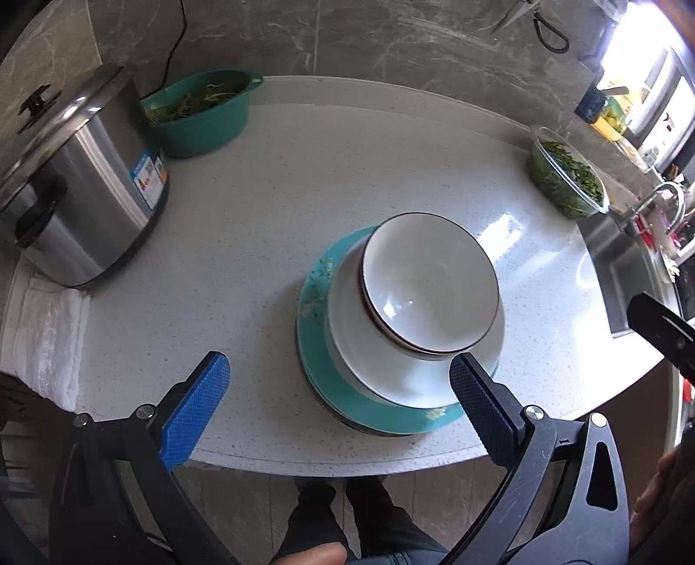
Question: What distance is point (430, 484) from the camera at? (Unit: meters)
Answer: 0.851 m.

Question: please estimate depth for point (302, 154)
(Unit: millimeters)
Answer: 374 mm.

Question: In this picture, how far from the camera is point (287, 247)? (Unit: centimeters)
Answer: 30.3 cm.

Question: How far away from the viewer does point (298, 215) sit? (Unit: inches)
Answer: 12.7 in.

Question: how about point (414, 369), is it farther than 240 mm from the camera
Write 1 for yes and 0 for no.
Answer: 0

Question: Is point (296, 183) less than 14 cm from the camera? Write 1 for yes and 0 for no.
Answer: 0

